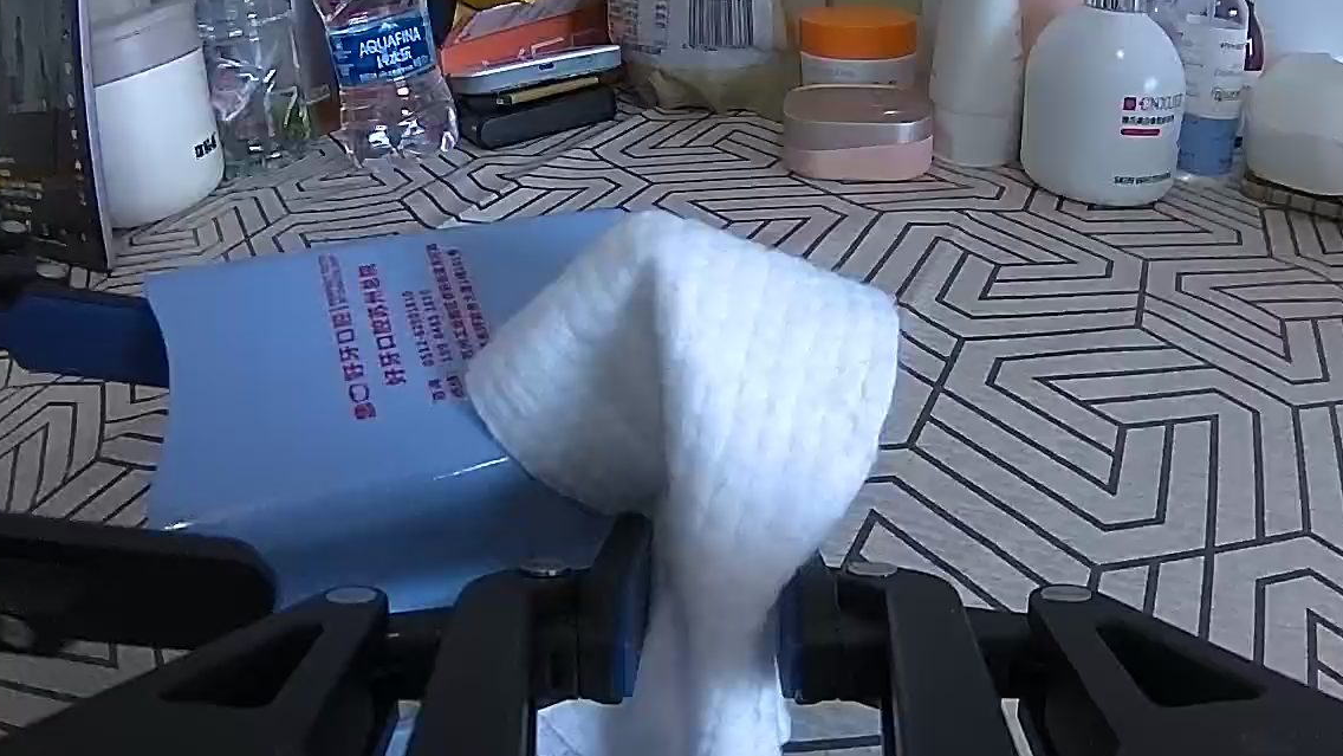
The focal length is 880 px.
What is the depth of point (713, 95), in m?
0.49
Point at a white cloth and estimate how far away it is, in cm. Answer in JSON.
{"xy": [704, 382], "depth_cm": 11.1}
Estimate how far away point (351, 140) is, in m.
0.46
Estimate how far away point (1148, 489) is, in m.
0.21
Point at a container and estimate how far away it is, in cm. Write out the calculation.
Location: (842, 131)
Endpoints: (784, 130), (933, 135)
Size in pixels = √((933 − 784)² + (135 − 130)²) = 149 px
Actual size ≈ 6.9 cm
Distance from the camera = focal length × actual size ÷ size in pixels = 880 × 6.9 ÷ 149 = 40.8 cm
